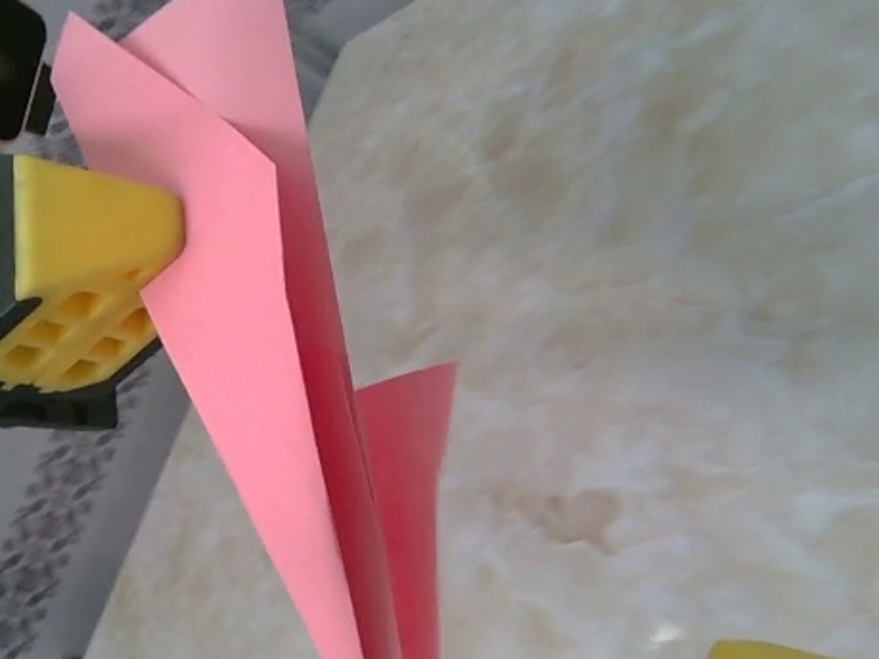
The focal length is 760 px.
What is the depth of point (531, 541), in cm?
34.4
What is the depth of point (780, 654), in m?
0.084
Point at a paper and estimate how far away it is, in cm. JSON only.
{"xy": [186, 108], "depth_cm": 17.2}
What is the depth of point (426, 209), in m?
0.536
